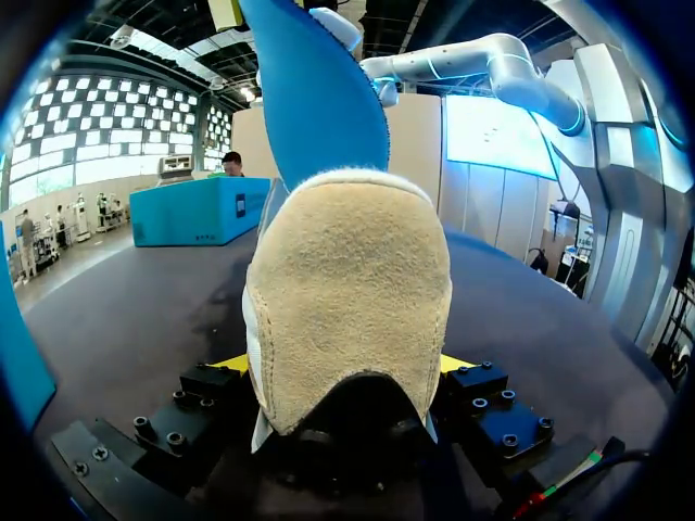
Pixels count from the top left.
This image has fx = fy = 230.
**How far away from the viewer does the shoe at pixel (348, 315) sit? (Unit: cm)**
I'd estimate 5.5 centimetres.

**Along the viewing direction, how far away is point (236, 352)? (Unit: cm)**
Somewhere near 15.3 centimetres.

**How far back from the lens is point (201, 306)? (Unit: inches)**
Depth: 8.1 inches.

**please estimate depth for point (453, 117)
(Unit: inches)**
The camera is 61.2 inches from point (453, 117).

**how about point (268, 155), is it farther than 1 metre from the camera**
yes

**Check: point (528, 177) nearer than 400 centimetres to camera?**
yes

